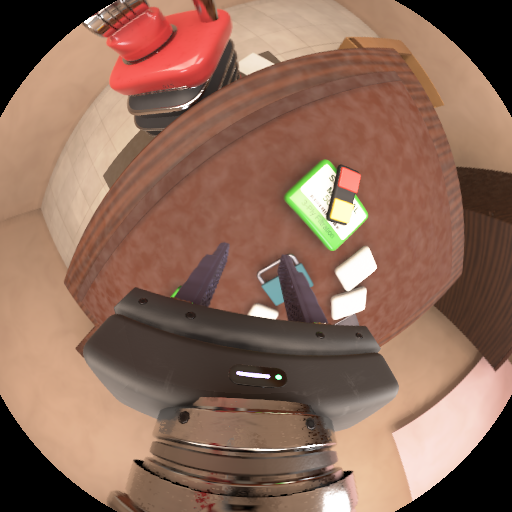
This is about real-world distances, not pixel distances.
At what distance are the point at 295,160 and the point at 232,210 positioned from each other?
0.19 meters

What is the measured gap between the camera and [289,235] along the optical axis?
417 mm

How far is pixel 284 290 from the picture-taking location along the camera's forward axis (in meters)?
0.16

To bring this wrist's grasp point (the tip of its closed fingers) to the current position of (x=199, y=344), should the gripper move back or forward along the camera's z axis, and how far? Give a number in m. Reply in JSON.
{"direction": "back", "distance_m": 0.154}

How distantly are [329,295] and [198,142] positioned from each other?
0.56m

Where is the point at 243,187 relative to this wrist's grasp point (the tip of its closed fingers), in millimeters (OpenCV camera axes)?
(-26, -158, 169)

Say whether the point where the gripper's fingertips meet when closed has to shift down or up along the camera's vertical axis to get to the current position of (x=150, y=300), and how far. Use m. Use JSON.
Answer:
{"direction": "down", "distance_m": 0.018}

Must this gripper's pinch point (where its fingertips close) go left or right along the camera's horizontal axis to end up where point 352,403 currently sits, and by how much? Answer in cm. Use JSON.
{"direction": "right", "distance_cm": 3.5}

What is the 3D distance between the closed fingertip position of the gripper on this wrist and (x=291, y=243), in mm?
235

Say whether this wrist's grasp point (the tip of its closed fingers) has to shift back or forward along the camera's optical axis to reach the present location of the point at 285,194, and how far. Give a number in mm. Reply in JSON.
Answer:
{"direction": "forward", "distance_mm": 153}

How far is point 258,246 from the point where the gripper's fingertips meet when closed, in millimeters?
220

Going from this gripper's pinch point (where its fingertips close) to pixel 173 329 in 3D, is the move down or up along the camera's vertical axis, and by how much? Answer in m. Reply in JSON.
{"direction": "down", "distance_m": 0.026}

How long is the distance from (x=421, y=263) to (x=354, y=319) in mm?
339

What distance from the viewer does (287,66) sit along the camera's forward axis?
0.918ft

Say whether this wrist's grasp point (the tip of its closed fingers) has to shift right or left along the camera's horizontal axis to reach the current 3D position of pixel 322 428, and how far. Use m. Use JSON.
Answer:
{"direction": "right", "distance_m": 0.020}

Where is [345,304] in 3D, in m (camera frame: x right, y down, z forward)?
(0.264, 0.143, 0.459)

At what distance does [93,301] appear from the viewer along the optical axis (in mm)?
516

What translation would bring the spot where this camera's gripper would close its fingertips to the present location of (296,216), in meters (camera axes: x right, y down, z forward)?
(0.098, -0.095, 0.192)

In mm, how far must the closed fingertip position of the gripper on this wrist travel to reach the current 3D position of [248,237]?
216

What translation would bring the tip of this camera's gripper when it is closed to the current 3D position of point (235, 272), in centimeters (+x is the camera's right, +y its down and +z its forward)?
(-5.1, 4.1, 24.4)
